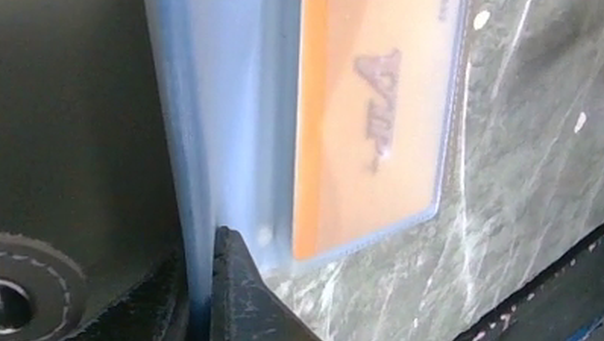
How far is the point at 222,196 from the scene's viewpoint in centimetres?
12.8

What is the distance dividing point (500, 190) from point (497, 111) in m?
0.038

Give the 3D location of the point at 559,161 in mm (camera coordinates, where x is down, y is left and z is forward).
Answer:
(-4, -110, 293)

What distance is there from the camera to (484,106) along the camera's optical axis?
233 millimetres

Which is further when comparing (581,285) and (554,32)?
(581,285)

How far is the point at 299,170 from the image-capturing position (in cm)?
15.9

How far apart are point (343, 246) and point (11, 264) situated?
4.29 inches

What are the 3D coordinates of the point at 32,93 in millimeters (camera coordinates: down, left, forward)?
(-14, 48, 112)

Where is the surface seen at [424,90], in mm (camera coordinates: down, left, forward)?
(-22, -32, 180)

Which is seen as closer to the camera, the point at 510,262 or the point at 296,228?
the point at 296,228

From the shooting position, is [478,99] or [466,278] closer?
[478,99]

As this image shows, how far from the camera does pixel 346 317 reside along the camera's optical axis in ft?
0.710

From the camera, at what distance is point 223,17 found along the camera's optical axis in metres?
0.116

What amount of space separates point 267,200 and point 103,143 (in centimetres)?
4.5

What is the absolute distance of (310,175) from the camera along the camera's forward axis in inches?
6.36

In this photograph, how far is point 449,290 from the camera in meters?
0.261

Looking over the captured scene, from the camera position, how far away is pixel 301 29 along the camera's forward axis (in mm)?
143

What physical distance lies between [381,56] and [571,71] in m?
0.141

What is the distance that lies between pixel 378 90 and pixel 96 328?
0.102 meters

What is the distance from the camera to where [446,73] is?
18.6 centimetres

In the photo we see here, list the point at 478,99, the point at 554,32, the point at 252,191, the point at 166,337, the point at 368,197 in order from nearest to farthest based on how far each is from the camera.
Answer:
the point at 166,337, the point at 252,191, the point at 368,197, the point at 478,99, the point at 554,32

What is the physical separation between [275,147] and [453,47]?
0.211ft

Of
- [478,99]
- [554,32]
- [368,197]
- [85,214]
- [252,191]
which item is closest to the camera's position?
[85,214]
